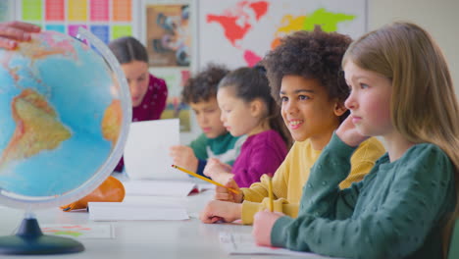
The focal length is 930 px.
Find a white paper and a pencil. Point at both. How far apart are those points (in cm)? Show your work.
White paper: at (134, 212), depth ≈ 223.5 cm
Pencil: at (205, 179), depth ≈ 214.7 cm
Difference across the image ≈ 19.2 cm
Depth difference = 223.5 − 214.7 = 8.8 cm
Distance = √(difference across the image² + depth difference²) = √(19.2² + 8.8²) = 21.1 cm
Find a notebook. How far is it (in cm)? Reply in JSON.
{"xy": [152, 150], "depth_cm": 326.3}
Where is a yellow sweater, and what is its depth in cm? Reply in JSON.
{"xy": [300, 176], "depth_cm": 246.7}
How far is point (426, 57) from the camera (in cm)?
180.9
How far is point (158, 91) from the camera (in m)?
4.069
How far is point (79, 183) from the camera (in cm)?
185.3
